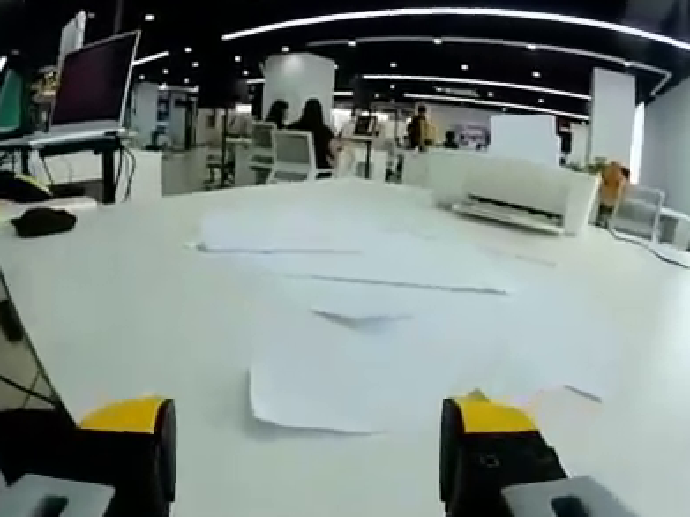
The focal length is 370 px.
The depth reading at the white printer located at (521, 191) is 80.5 cm.
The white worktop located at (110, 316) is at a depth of 25.4 cm.
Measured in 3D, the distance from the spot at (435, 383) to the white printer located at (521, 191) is 71.5 cm.
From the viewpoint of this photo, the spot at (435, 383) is 23.3 cm away.
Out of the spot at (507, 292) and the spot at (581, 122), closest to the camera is the spot at (507, 292).
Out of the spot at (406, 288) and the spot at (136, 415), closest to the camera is the spot at (136, 415).
